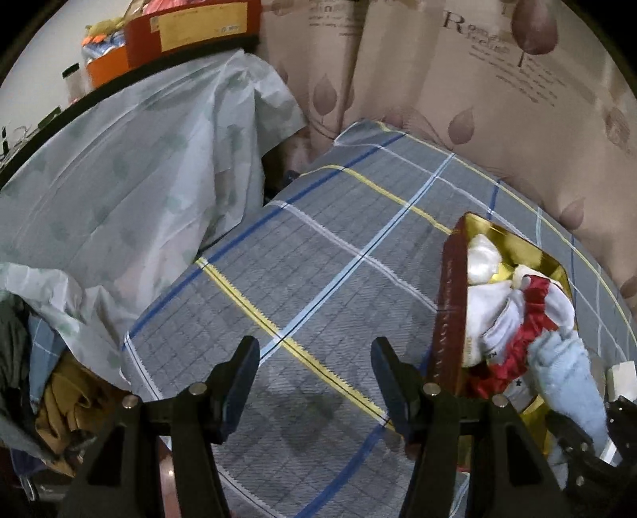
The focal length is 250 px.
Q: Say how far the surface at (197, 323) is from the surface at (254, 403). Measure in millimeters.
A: 82
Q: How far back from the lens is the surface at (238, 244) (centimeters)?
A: 23.4
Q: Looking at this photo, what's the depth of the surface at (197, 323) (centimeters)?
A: 18.6
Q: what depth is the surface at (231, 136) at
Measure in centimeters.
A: 53.9
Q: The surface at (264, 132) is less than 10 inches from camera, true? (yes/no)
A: no
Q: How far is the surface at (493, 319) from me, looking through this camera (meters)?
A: 0.155
